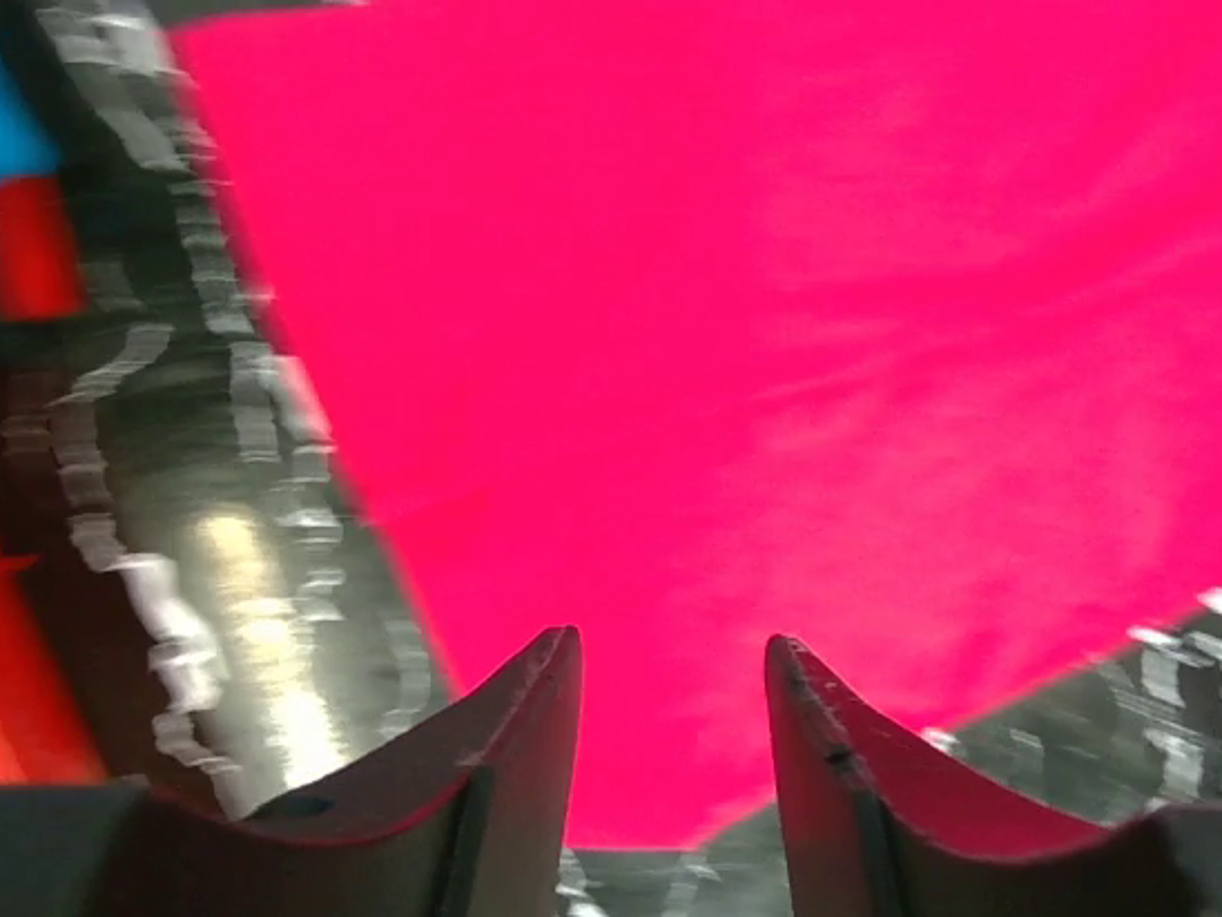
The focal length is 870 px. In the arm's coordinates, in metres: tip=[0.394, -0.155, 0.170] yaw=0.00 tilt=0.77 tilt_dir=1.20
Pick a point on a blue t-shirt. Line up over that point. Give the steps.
Blue t-shirt: at (7, 146)
Going straight down, the gripper lands at: (524, 529)
Gap right in the picture ≈ -0.123 m
Gap up in the picture ≈ 0.099 m
Picture right, in the arm's axes = (cos(yaw), sin(yaw)) = (cos(0.00), sin(0.00)) = (1.000, 0.000)
Picture up, in the arm's axes = (-sin(yaw), cos(yaw)) = (0.000, 1.000)
Move = gap right · picture right + gap up · picture up = -0.123 · (1.000, 0.000) + 0.099 · (0.000, 1.000) = (-0.123, 0.099) m
Target = tip + move = (0.394, -0.155) + (-0.123, 0.099) = (0.271, -0.056) m
Distance to move = √((-0.123)² + 0.099²) = 0.158 m
Lined up before the move (within 0.02 m)? 0.158 ≥ 0.02, so no
